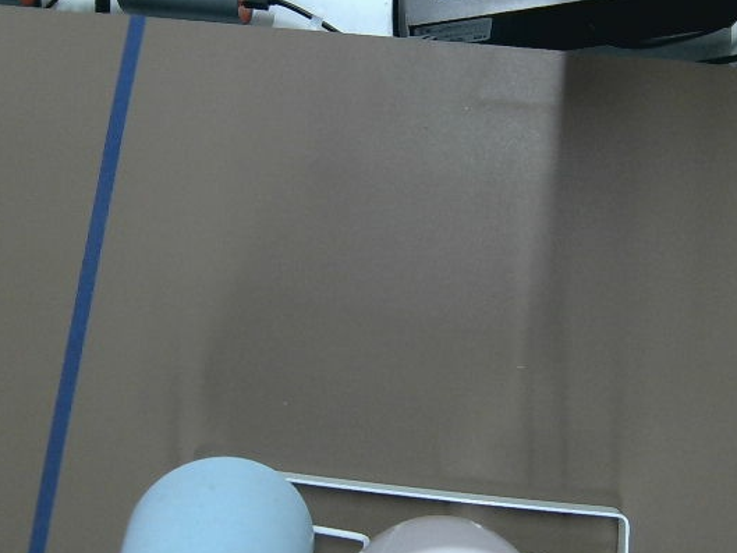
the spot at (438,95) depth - 36.4 centimetres
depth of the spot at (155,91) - 38.5 centimetres
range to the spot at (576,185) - 34.9 centimetres
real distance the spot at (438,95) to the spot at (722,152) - 15.7 centimetres
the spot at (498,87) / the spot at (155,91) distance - 20.0 centimetres
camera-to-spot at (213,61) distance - 38.3 centimetres
